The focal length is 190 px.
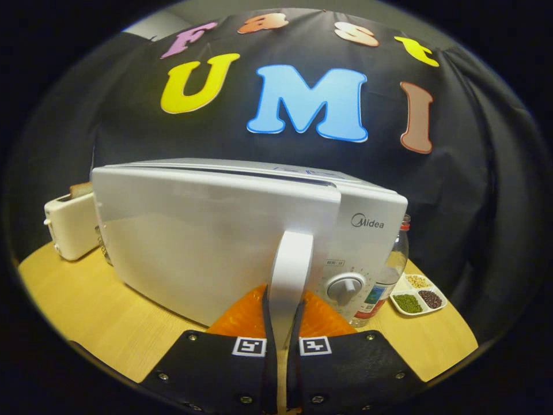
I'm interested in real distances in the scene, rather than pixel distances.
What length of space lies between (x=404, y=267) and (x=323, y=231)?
16.0 cm

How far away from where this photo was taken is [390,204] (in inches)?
5.26

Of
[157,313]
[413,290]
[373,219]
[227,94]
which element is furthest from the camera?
[227,94]

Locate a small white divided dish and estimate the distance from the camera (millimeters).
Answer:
[418, 295], 263 millimeters

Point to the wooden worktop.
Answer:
[98,311]

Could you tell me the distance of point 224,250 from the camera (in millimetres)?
131

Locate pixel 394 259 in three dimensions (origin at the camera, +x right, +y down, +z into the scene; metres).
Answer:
(0.137, 0.069, 0.182)

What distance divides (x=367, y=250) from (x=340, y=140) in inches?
16.63

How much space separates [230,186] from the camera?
119 mm

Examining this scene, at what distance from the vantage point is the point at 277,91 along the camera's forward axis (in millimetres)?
464

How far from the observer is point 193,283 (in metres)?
0.153

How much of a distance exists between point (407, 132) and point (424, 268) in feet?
1.741

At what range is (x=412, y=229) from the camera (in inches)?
18.94

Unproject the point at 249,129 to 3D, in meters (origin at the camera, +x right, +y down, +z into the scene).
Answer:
(-0.081, -0.263, 0.507)

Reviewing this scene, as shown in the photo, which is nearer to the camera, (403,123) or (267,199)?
(267,199)

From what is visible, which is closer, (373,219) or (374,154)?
(373,219)

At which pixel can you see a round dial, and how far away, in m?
[344, 287], 0.157 m

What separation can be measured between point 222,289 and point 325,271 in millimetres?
95

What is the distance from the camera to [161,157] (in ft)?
1.844

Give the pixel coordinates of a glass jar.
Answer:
(103, 245)

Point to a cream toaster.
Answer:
(71,226)

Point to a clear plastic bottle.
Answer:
[391, 271]

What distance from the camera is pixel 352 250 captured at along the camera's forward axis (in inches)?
5.89
